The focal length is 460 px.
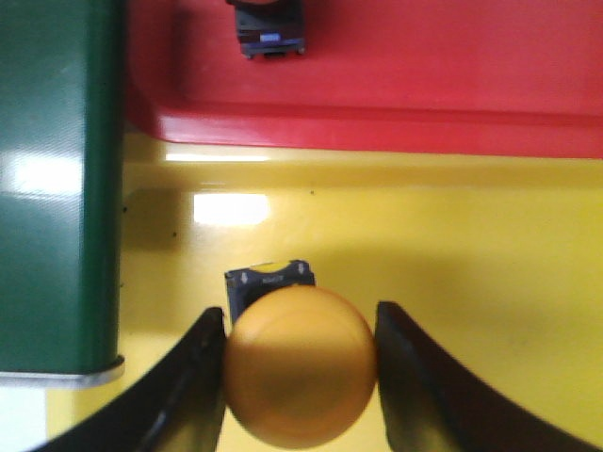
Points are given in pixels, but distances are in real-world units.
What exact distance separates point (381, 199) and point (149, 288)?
4.94 inches

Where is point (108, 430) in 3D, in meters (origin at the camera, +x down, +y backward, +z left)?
(0.030, -0.066, 0.027)

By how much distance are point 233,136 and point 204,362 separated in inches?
4.96

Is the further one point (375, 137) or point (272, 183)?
point (272, 183)

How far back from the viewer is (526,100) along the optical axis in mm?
226

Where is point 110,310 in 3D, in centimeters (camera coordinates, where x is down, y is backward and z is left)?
(3.6, -17.7, 7.1)

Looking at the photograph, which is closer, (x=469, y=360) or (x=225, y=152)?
(x=225, y=152)

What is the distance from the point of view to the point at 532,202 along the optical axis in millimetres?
231

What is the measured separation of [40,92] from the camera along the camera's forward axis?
0.543 feet

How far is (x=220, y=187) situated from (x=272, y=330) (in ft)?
0.456

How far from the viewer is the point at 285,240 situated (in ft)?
0.770

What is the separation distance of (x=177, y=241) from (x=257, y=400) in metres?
0.170

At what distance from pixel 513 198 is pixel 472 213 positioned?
2.1 cm

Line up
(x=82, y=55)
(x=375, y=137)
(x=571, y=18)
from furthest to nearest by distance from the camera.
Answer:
(x=571, y=18) > (x=375, y=137) > (x=82, y=55)

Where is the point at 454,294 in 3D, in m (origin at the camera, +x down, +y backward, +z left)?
(0.040, -0.234, -0.078)

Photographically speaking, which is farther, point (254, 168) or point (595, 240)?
point (595, 240)

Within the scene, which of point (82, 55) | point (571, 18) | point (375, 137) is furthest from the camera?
point (571, 18)

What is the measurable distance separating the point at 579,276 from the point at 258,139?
0.173 metres

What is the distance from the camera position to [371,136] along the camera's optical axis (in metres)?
0.199

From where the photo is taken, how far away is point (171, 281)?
23.6cm

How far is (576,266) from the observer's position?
0.233 metres

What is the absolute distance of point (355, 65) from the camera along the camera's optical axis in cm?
22.6

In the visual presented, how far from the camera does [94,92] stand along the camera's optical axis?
6.53 inches
